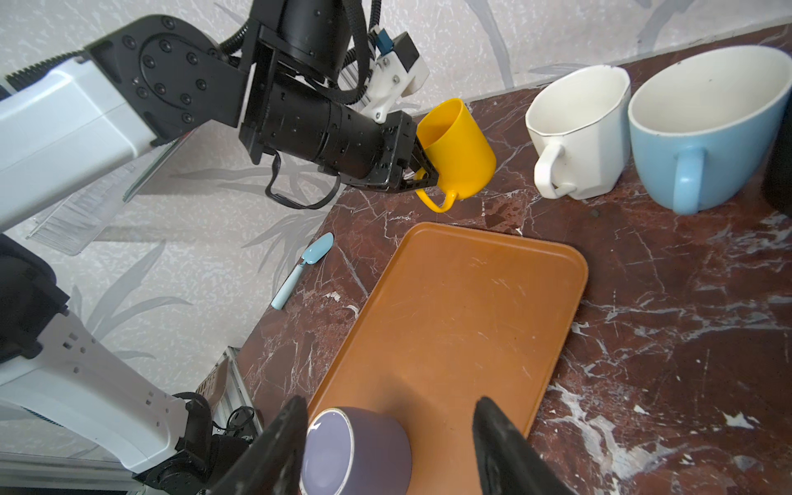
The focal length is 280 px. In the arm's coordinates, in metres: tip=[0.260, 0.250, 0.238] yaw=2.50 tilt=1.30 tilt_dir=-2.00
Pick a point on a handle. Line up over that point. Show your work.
Handle: at (691, 157)
Where the gripper would land: (549, 477)
Gap right in the picture ≈ 0.178 m
Gap up in the picture ≈ 0.151 m
Picture right, in the arm's axes = (cos(yaw), sin(yaw)) = (cos(2.50), sin(2.50)) = (-0.801, 0.598)
Picture up, in the arm's axes = (-sin(yaw), cos(yaw)) = (-0.598, -0.801)
Move = gap right × picture right + gap up × picture up = 0.178 × (-0.801, 0.598) + 0.151 × (-0.598, -0.801) = (-0.233, -0.015) m
New position = tip + move = (0.260, 0.250) + (-0.233, -0.015) = (0.027, 0.235) m
Distance to move = √((-0.233)² + (-0.015)²) = 0.233 m
Already lined up (within 0.02 m)? 0.233 ≥ 0.02, so no
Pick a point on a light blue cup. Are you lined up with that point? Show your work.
Light blue cup: at (705, 112)
Where the gripper would land: (549, 477)
Gap right in the picture ≈ 0.227 m
Gap up in the picture ≈ 0.214 m
Picture right, in the arm's axes = (cos(yaw), sin(yaw)) = (cos(2.50), sin(2.50)) = (-0.801, 0.598)
Picture up, in the arm's axes = (-sin(yaw), cos(yaw)) = (-0.598, -0.801)
Move = gap right × picture right + gap up × picture up = 0.227 × (-0.801, 0.598) + 0.214 × (-0.598, -0.801) = (-0.310, -0.036) m
New position = tip + move = (0.260, 0.250) + (-0.310, -0.036) = (-0.050, 0.214) m
Distance to move = √((-0.310)² + (-0.036)²) = 0.312 m
Lined up (within 0.02 m)? 0.312 ≥ 0.02, so no
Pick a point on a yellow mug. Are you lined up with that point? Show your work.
Yellow mug: at (460, 153)
Where the gripper would land: (549, 477)
Gap right in the picture ≈ 0.036 m (as if seen from straight overhead; perspective puts the point's pixel left of the landing spot)
Gap up in the picture ≈ 0.276 m
Picture right, in the arm's axes = (cos(yaw), sin(yaw)) = (cos(2.50), sin(2.50)) = (-0.801, 0.598)
Picture up, in the arm's axes = (-sin(yaw), cos(yaw)) = (-0.598, -0.801)
Move = gap right × picture right + gap up × picture up = 0.036 × (-0.801, 0.598) + 0.276 × (-0.598, -0.801) = (-0.194, -0.200) m
New position = tip + move = (0.260, 0.250) + (-0.194, -0.200) = (0.066, 0.050) m
Distance to move = √((-0.194)² + (-0.200)²) = 0.279 m
Lined up (within 0.02 m)? 0.279 ≥ 0.02, so no
